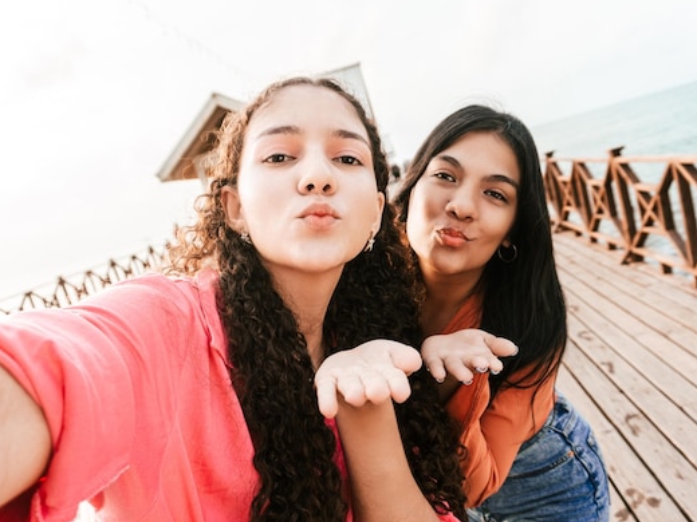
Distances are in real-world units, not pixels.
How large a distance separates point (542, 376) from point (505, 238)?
2.10 ft

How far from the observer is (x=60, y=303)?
796 centimetres

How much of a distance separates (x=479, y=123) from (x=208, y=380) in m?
1.53

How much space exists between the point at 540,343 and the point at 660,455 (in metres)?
1.44

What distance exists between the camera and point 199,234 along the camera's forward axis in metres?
1.39

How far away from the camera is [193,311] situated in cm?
99

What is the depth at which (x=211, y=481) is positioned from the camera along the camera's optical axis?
0.91m

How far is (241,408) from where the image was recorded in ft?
3.23

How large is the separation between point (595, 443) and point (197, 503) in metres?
1.78

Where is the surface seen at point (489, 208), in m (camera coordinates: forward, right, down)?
(1.79, 0.58, -0.22)

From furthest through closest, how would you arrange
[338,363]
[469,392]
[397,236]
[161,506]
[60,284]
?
[60,284], [397,236], [469,392], [338,363], [161,506]

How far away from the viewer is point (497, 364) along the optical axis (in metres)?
1.17

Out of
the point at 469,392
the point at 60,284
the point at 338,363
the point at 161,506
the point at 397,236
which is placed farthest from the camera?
the point at 60,284

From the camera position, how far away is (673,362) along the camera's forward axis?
128 inches

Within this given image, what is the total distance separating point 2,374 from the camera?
1.86 feet

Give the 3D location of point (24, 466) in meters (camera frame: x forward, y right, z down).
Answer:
(0.58, -0.40, 0.26)

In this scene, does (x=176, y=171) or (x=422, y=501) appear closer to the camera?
(x=422, y=501)

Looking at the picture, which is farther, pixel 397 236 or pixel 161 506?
pixel 397 236

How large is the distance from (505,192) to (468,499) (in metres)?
1.18

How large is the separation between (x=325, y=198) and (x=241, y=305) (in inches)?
13.1

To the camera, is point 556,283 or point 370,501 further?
point 556,283

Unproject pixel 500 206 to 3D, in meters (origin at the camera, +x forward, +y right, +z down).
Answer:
(1.82, 0.64, -0.23)

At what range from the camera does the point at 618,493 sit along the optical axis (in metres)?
2.23
